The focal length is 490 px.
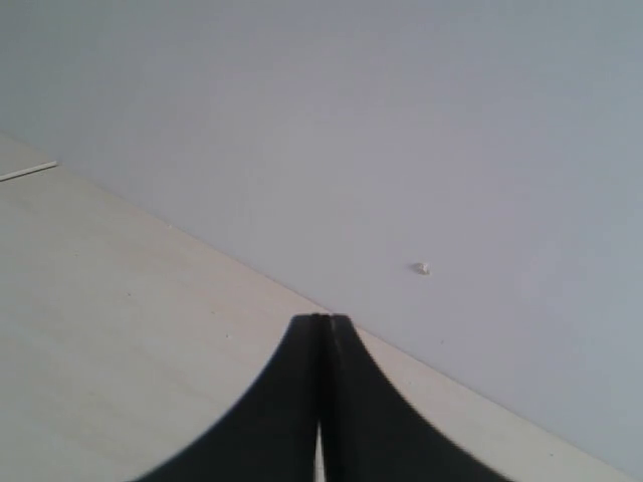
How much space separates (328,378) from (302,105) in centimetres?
53.5

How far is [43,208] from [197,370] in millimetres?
283

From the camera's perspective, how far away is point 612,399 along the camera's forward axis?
26.71 inches

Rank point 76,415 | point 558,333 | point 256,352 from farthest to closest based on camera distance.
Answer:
point 558,333 → point 256,352 → point 76,415

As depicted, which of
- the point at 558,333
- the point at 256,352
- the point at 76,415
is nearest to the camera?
the point at 76,415

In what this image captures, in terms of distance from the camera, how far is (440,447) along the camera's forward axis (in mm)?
67

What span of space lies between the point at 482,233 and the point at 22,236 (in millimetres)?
522

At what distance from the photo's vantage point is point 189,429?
39.9cm

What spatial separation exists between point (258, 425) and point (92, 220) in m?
0.605

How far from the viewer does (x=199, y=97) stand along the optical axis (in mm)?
619

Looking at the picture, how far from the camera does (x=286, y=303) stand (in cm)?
66.7

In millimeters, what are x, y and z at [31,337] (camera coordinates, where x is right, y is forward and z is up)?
(-232, 403, -96)

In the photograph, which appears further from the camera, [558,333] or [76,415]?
[558,333]

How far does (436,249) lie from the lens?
641mm

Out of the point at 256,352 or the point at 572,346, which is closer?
the point at 256,352

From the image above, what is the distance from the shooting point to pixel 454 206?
2.018 ft

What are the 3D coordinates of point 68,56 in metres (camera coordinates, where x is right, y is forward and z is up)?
(-0.315, 0.628, 0.204)

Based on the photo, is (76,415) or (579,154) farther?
(579,154)

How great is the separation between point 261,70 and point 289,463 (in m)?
0.574

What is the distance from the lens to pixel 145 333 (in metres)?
0.473

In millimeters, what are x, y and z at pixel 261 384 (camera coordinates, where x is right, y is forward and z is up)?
(-10, 84, -28)

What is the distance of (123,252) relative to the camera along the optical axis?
581 millimetres

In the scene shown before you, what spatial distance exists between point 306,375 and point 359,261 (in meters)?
0.582
